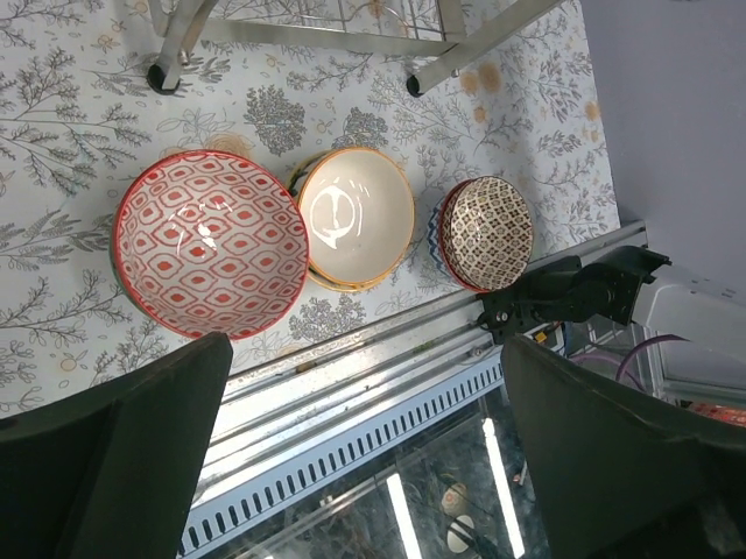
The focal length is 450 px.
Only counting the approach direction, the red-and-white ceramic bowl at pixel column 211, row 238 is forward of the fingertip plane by 15.1 cm.
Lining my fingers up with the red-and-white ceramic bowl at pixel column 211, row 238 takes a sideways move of 11.3 cm to the left.
